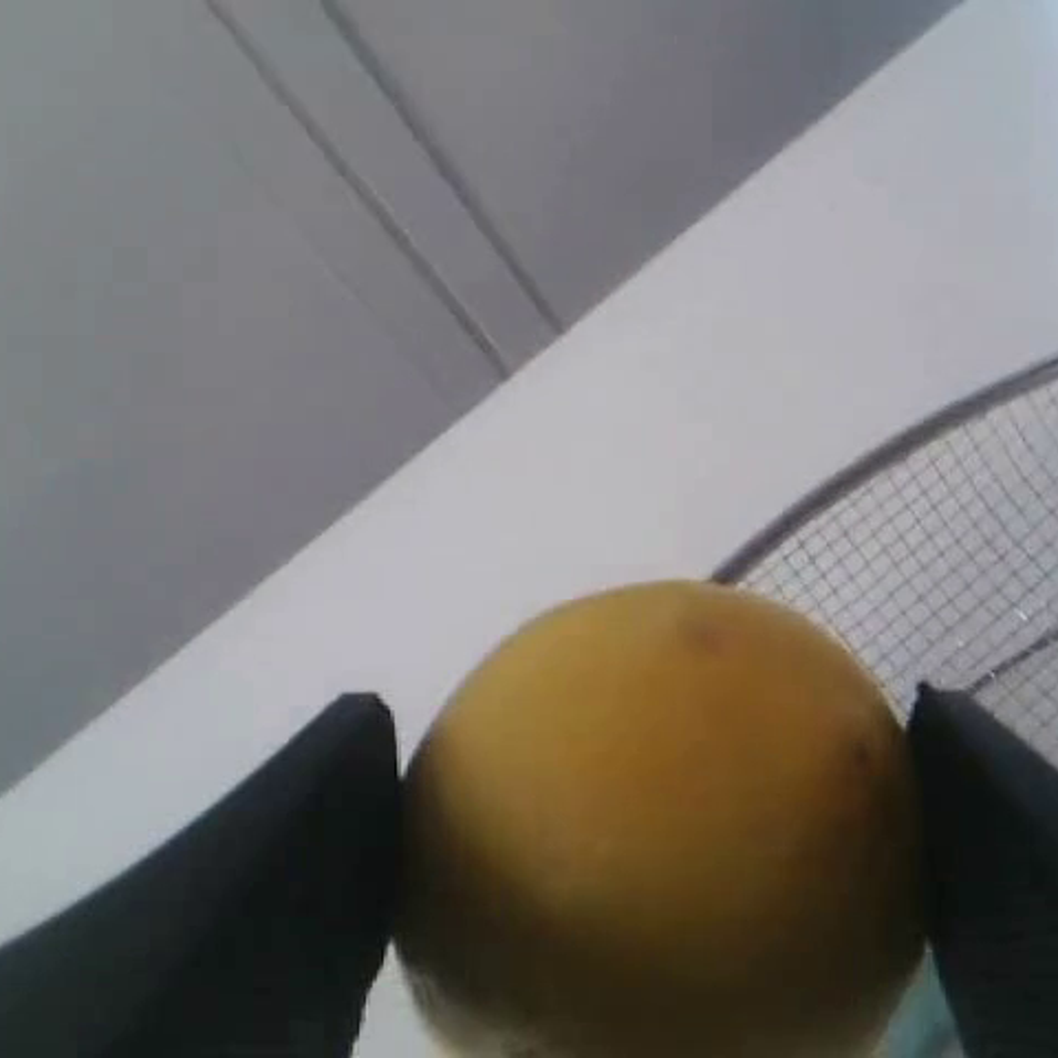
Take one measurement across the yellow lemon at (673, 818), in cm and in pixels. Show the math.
Physical span: about 5.1 cm
Endpoints: (406, 818), (918, 818)
Span in the image = 918 - 406 = 512 px
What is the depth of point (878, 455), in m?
0.309
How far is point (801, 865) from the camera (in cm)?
9.7
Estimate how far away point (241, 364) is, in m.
0.719
